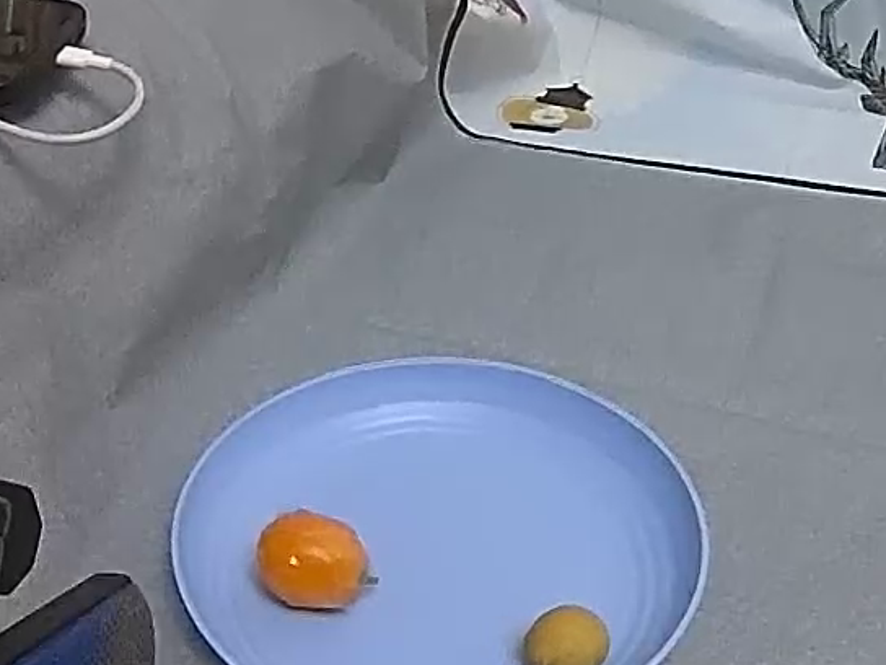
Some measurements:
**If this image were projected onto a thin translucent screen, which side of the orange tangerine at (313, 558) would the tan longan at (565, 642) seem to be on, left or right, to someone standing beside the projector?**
Right.

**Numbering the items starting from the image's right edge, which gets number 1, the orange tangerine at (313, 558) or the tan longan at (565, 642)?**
The tan longan.

